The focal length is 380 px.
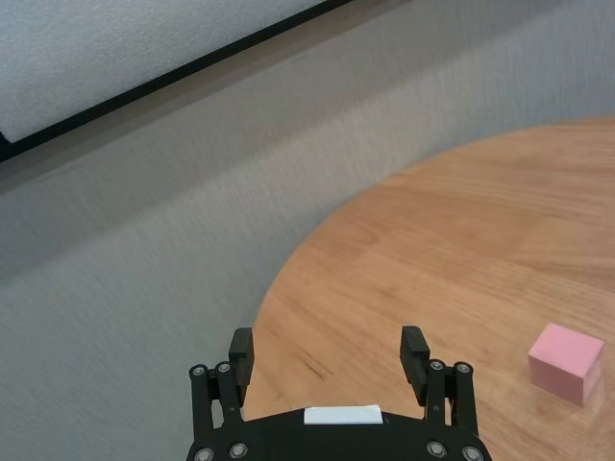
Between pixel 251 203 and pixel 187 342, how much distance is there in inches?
8.94

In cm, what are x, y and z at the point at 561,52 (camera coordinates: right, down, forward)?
(41.1, -29.0, 59.3)

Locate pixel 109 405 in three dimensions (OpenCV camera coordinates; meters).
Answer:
(-0.280, 0.248, 0.540)

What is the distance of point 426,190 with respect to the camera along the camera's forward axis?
1.619 feet

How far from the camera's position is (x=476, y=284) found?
33.1cm

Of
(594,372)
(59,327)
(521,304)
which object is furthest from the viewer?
(59,327)

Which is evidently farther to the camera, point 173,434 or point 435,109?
point 173,434

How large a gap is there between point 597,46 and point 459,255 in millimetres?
526

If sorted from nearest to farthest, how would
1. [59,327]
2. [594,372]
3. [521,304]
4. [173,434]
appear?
[594,372], [521,304], [59,327], [173,434]

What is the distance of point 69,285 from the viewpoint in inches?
18.20

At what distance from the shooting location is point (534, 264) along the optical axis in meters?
0.32

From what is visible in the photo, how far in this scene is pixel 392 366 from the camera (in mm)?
295

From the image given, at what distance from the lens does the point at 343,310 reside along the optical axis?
1.204 ft

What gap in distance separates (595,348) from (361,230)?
0.921 ft

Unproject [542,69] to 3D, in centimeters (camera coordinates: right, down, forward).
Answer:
(38.0, -26.2, 59.3)

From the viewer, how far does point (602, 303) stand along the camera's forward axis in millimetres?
273

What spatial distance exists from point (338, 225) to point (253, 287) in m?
0.16

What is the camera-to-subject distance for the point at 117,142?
0.42m

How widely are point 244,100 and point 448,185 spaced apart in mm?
277

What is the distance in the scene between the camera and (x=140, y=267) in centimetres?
48.6

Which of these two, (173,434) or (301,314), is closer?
(301,314)

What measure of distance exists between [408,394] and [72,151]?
41.4 centimetres

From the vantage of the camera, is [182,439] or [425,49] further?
[182,439]
